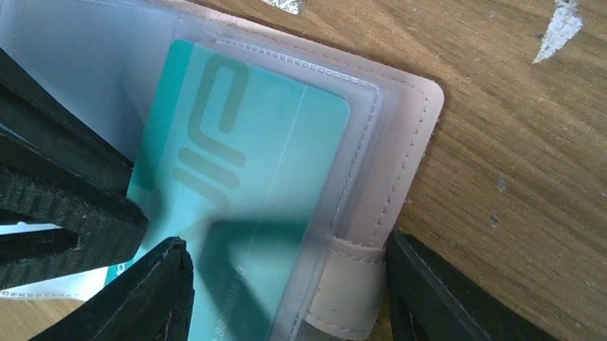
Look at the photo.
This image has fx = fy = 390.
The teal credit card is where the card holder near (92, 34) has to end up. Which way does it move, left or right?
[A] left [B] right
[B] right
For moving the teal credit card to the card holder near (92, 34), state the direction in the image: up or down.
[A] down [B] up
[B] up
